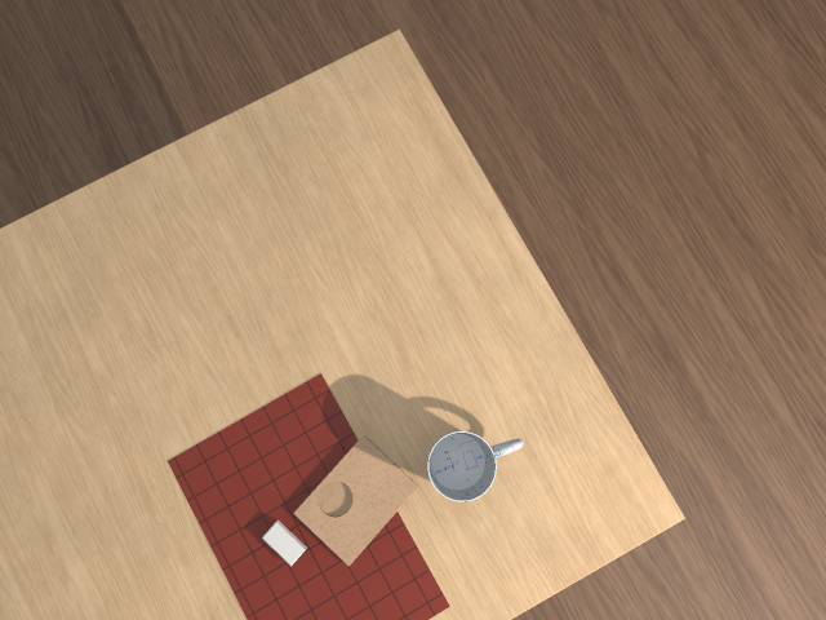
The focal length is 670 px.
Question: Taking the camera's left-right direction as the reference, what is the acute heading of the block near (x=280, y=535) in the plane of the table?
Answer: Approx. 42 deg.

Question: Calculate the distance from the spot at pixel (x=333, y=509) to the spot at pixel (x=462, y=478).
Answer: Approx. 15.5 centimetres.

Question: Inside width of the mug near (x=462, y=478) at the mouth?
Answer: Approx. 7.1 centimetres.

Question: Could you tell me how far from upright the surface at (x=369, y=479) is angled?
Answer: Approx. 90 deg.

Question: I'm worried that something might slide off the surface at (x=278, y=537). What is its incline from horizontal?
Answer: Approx. 1 deg.

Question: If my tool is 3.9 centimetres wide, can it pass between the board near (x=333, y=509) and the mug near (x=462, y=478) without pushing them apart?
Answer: Nope.

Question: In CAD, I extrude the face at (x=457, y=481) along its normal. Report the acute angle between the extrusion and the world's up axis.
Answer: Approx. 0 deg.

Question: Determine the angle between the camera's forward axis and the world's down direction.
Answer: Approx. 9 deg.

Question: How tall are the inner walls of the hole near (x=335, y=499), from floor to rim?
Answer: Approx. 0.7 centimetres.

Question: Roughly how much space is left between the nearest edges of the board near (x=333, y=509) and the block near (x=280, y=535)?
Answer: Approx. 1.9 centimetres.

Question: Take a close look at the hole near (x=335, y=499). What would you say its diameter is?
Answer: Approx. 4.1 centimetres.

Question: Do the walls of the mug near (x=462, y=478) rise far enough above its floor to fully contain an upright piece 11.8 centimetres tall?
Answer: Nope.

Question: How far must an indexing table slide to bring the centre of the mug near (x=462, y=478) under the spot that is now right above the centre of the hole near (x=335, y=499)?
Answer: Approx. 14.9 centimetres.

